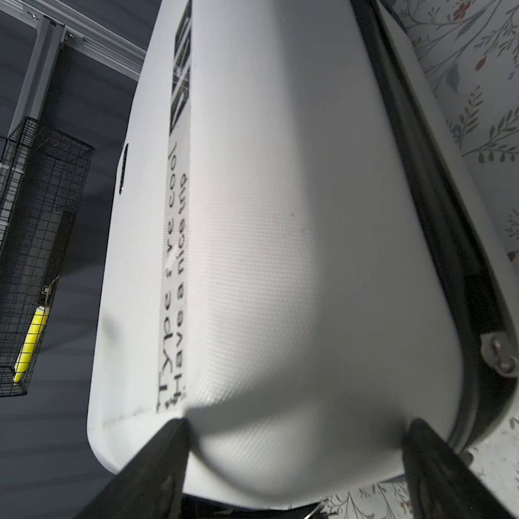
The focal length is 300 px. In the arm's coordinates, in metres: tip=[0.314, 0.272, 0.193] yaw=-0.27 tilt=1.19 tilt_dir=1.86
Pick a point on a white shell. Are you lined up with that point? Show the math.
White shell: pixel (301, 235)
Going straight down, the gripper lands at: (293, 437)
Gap right in the picture ≈ 0.023 m
Gap up in the picture ≈ 0.051 m
Picture right, in the arm's axes = (cos(yaw), sin(yaw)) = (cos(-0.27), sin(-0.27)) = (0.964, -0.267)
Picture up, in the arm's axes = (-sin(yaw), cos(yaw)) = (0.267, 0.964)
Move = gap right × picture right + gap up × picture up = 0.023 × (0.964, -0.267) + 0.051 × (0.267, 0.964) = (0.036, 0.043) m
Target = tip + move = (0.314, 0.272) + (0.036, 0.043) = (0.350, 0.315) m
Length of the move = √(0.036² + 0.043²) = 0.056 m
Lined up (within 0.02 m)? 0.056 ≥ 0.02, so no
